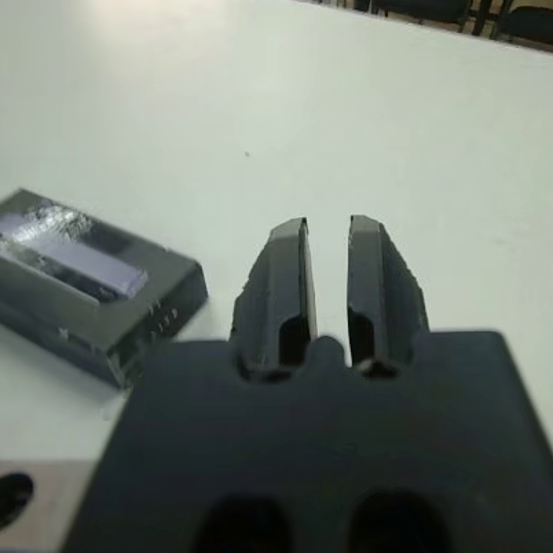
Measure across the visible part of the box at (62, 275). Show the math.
Actual span ≈ 6.2 cm
Opposite edges: (30, 340), (91, 218)
Apparent span = sqrt((91 - 30)^2 + (340 - 218)^2) = 136 px
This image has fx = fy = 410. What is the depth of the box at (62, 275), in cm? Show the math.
Depth = focal length * actual span / apparent span = 410 * 6.2 / 136 = 18.7 cm
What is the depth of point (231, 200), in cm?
26.2
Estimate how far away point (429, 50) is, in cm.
50.8
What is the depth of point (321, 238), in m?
0.241
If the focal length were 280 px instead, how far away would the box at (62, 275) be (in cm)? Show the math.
Depth = focal length * actual span / apparent span = 280 * 6.2 / 136 = 12.8 cm
